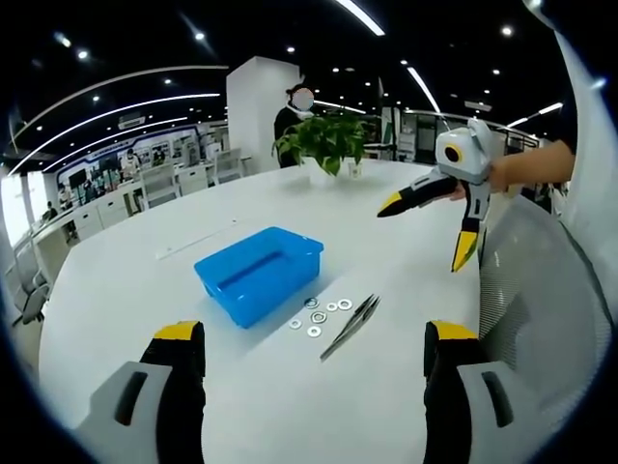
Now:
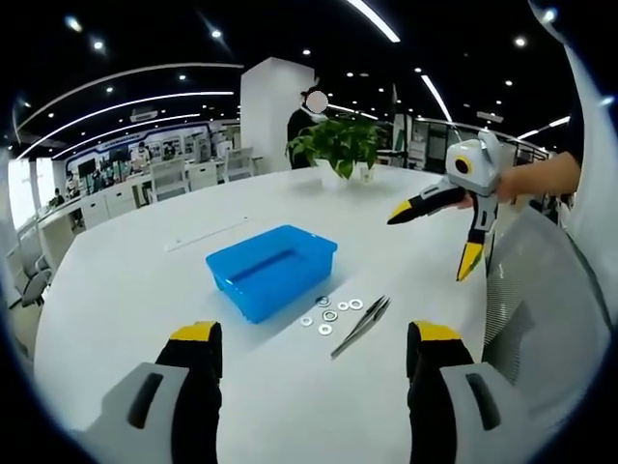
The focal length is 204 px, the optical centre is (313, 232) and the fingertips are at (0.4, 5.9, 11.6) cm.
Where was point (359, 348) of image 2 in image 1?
[348, 349]
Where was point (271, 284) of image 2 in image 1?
[257, 289]
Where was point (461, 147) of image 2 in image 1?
[450, 135]
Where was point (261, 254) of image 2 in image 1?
[248, 258]
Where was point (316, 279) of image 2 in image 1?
[303, 281]
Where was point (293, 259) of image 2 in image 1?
[280, 261]
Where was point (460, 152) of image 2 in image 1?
[449, 140]
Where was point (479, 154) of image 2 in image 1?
[469, 141]
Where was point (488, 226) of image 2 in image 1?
[481, 214]
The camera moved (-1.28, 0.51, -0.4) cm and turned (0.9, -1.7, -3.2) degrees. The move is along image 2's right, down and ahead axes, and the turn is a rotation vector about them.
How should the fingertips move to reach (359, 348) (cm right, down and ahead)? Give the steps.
Same point in image 1: (348, 349)
Lens distortion: too large to triangulate
Estimated depth ≈ 19.6 cm
Right of the camera ≈ 5.1 cm
Down from the camera ≈ 12.9 cm
From the fingertips = (right, down, depth) - fingertips = (5.1, 12.9, 19.6) - (0.4, 5.9, 11.6) = (4.7, 7.0, 8.0) cm
Between the fingers? no
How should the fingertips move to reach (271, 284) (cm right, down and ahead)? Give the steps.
Same point in image 1: (257, 289)
Lens distortion: too large to triangulate
Estimated depth ≈ 22.5 cm
Right of the camera ≈ -4.7 cm
Down from the camera ≈ 6.0 cm
From the fingertips = (right, down, depth) - fingertips = (-4.7, 6.0, 22.5) - (0.4, 5.9, 11.6) = (-5.1, 0.1, 10.9) cm
Between the fingers? no
